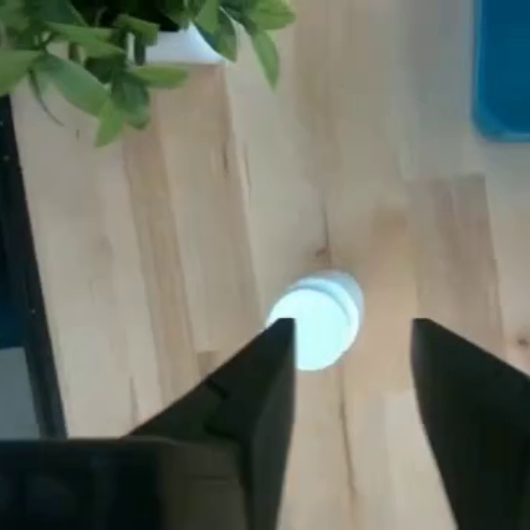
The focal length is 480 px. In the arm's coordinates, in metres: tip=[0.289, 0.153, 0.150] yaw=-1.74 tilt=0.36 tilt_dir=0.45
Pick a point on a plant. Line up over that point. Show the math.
Plant: at (71, 49)
Where the gripper would land: (399, 275)
Error right in the image ≈ -0.107 m
Error up in the image ≈ 0.088 m
Image right, in the arm's axes = (cos(yaw), sin(yaw)) = (cos(-1.74), sin(-1.74)) = (-0.168, -0.986)
Image up, in the arm's axes = (-sin(yaw), cos(yaw)) = (0.986, -0.168)
Move = error right × image right + error up × image up = -0.107 × (-0.168, -0.986) + 0.088 × (0.986, -0.168) = (0.105, 0.091) m
Target = tip + move = (0.289, 0.153) + (0.105, 0.091) = (0.394, 0.244) m
Length of the move = √(0.105² + 0.091²) = 0.139 m
Lined up already (within 0.02 m)? 0.139 ≥ 0.02, so no
